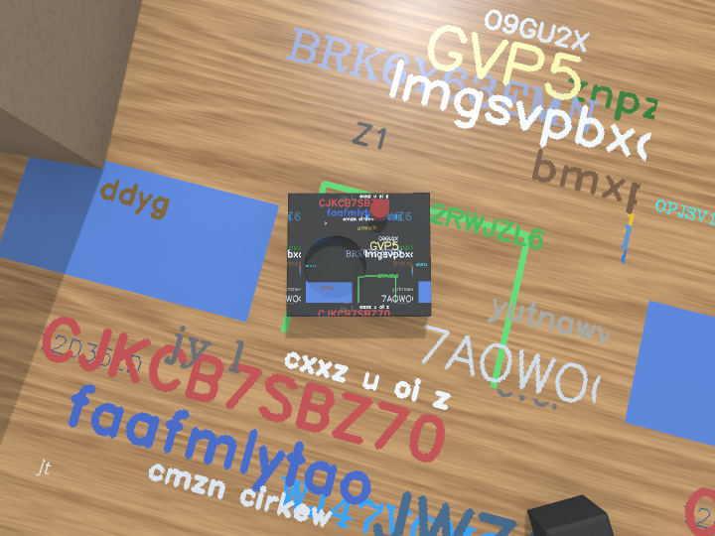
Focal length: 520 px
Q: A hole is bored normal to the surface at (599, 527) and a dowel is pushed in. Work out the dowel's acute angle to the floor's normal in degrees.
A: 0°
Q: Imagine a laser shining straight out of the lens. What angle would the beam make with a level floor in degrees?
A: 84°
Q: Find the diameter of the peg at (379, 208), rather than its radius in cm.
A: 1 centimetre
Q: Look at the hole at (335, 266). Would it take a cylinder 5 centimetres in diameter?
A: no
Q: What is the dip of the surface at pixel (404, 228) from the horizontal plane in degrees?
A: 0°
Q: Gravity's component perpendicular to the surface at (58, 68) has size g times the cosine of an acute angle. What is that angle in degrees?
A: 90°
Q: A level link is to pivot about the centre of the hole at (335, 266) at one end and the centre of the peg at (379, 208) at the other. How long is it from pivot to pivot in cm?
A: 3 centimetres
